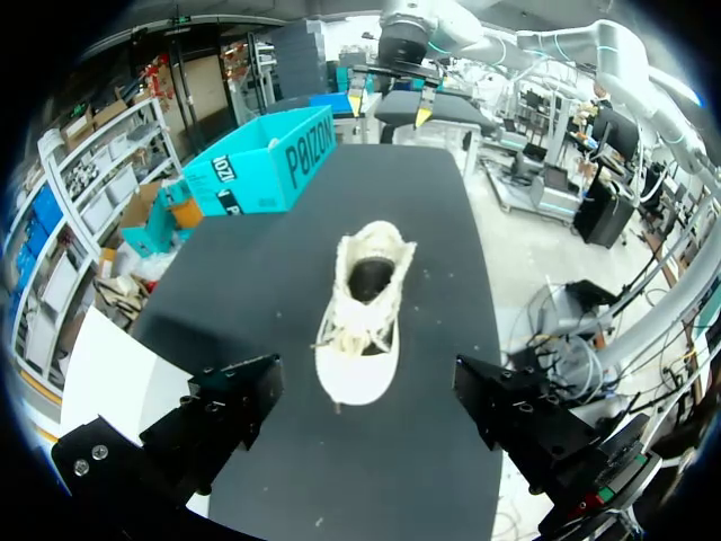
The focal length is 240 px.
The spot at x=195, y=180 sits 42.4 centimetres from the camera.
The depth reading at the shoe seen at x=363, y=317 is 23.6 centimetres.
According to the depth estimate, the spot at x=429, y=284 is 35.6 centimetres from the camera.
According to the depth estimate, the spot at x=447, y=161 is 63.2 centimetres from the camera.
